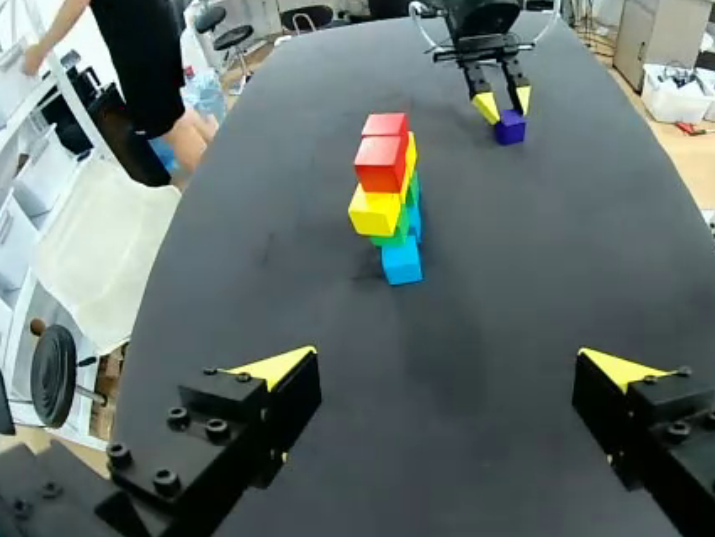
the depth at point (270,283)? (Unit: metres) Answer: It's roughly 0.358 m from the lens.
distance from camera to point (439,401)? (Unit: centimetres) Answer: I'd estimate 25.7 cm.
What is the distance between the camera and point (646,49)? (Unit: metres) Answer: The depth is 1.131 m.
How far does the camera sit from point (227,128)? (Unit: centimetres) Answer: The depth is 55.7 cm.
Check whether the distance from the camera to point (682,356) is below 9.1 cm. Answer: no
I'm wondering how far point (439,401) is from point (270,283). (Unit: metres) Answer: It's about 0.201 m.
